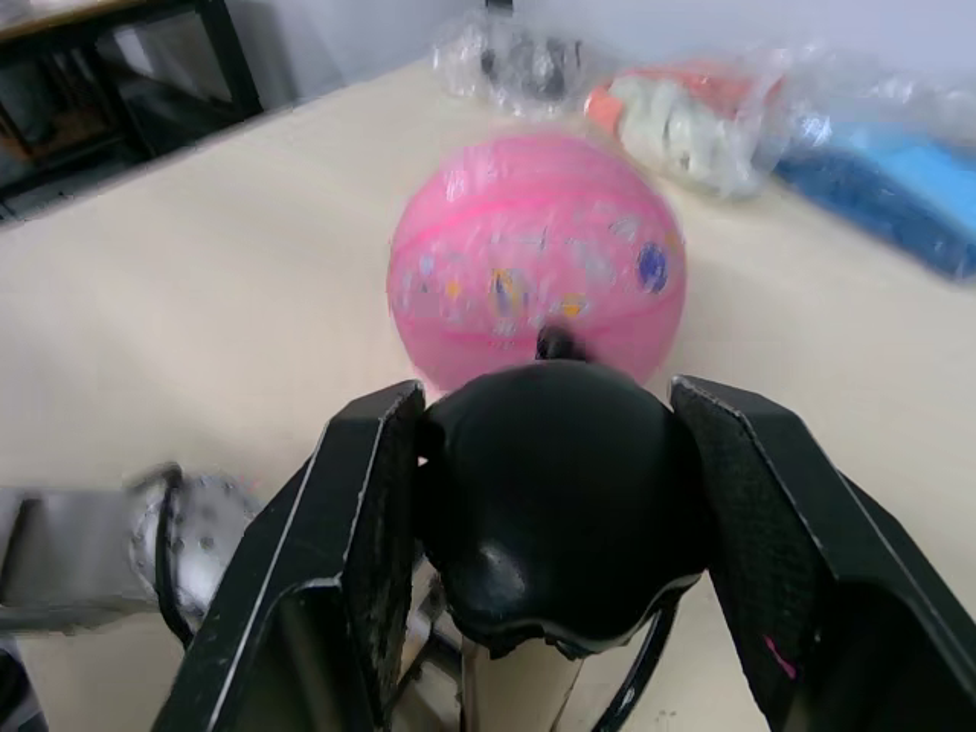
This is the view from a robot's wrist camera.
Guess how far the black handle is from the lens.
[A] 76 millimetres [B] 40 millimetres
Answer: A
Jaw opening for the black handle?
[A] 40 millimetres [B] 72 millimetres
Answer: A
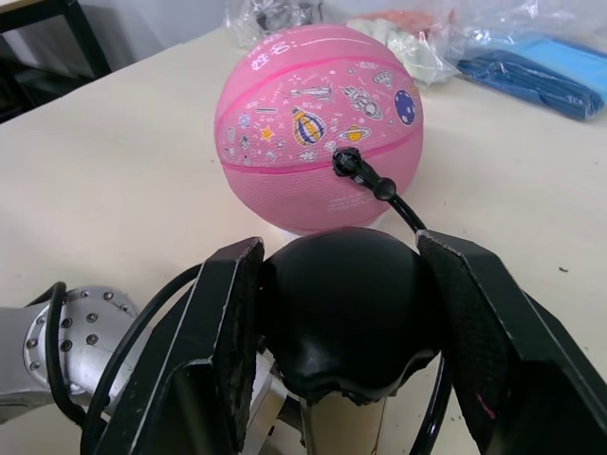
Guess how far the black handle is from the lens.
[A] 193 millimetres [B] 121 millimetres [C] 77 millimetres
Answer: C
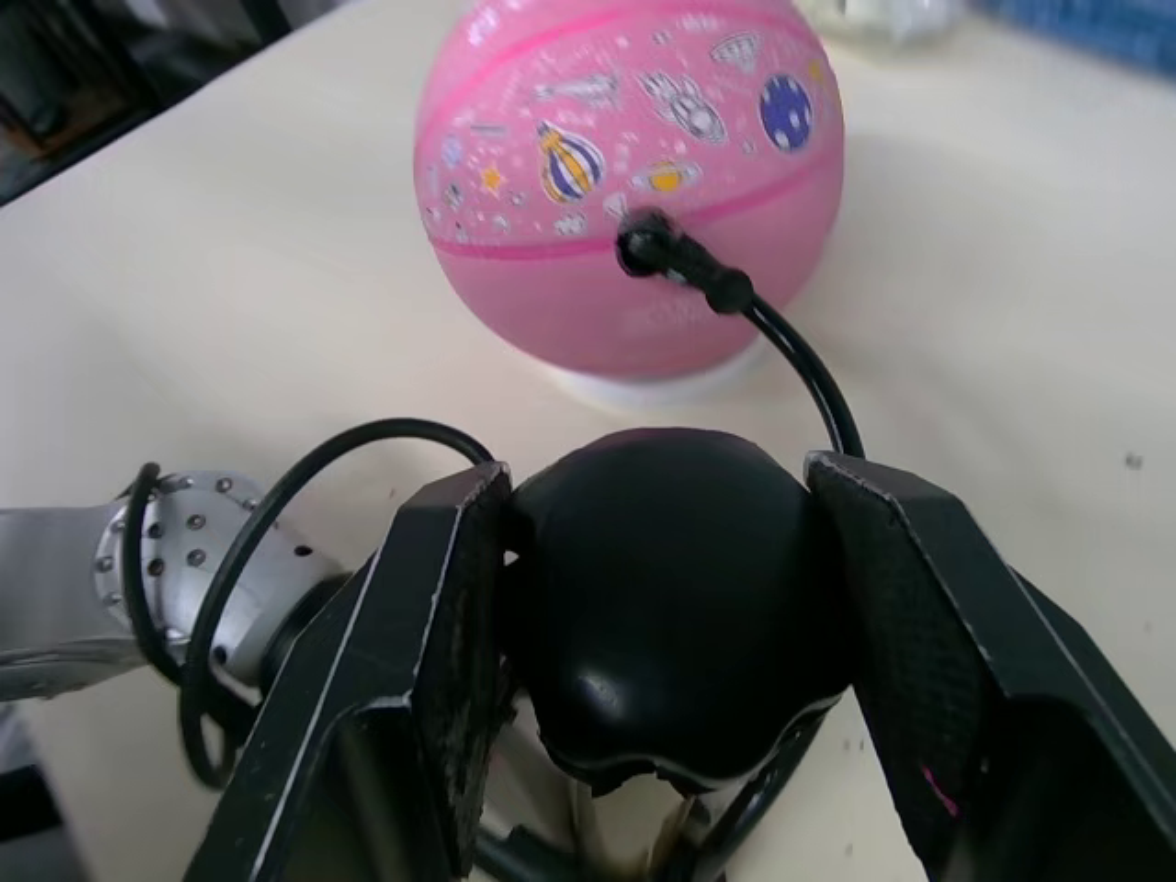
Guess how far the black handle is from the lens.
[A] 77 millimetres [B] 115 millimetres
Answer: A
